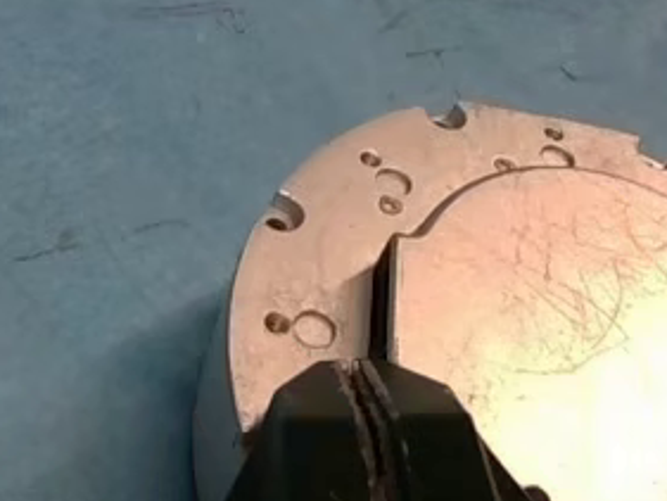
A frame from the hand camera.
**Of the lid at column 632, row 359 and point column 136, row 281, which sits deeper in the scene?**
point column 136, row 281

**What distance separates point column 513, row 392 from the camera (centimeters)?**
11.2 cm

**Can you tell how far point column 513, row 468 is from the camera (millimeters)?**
107 mm

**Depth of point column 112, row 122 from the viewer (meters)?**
0.176 m

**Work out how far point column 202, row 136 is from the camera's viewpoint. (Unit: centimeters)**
18.5 cm

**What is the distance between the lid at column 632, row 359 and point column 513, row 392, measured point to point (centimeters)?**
1.8 cm

